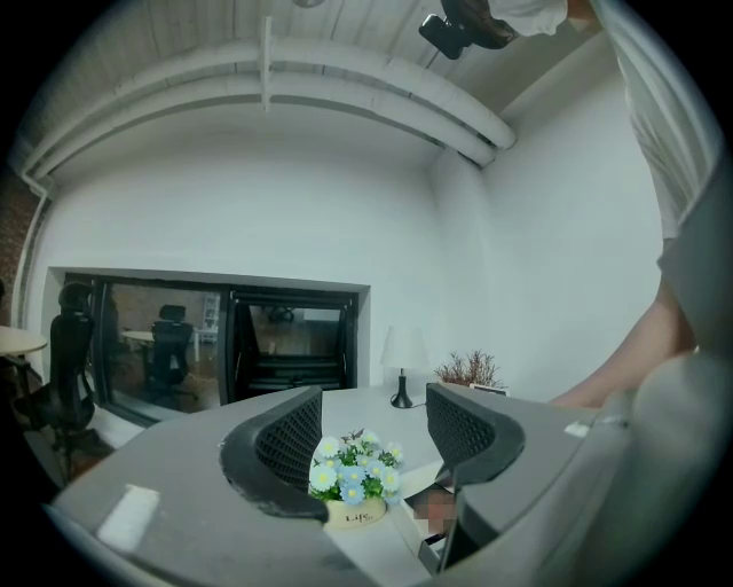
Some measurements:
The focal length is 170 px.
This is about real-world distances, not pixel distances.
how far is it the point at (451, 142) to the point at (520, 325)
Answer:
~128.9cm
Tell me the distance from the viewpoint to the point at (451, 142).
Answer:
~90.4cm
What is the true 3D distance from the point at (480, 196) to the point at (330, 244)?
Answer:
~108.6cm
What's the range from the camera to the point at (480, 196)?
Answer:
~99.5cm
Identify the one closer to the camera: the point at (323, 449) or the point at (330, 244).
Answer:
the point at (323, 449)
